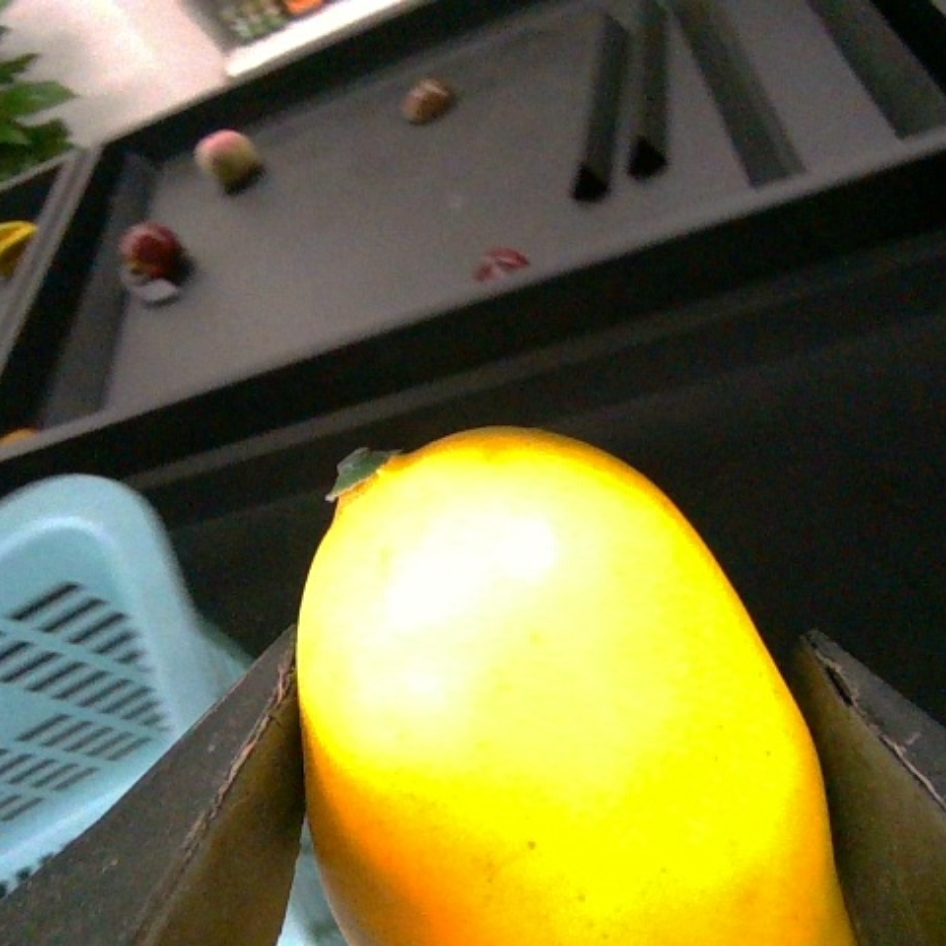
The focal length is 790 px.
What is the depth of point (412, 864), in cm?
7.4
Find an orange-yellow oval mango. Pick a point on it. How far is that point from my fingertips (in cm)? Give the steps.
Where the fingertips would meet: at (556, 658), depth ≈ 10.0 cm
Orange-yellow oval mango: at (535, 712), depth ≈ 7.4 cm
Ahead = object depth - fingertip depth = 7.4 - 10.0 = -2.6 cm
Right of the fingertips ≈ -0.4 cm
Down from the fingertips ≈ -0.1 cm
Total distance = sqrt(ahead^2 + right^2 + down^2) = sqrt((-2.6)^2 + (-0.4)^2 + (-0.1)^2) = 2.6 cm
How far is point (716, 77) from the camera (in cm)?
91.1
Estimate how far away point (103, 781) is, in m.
0.377
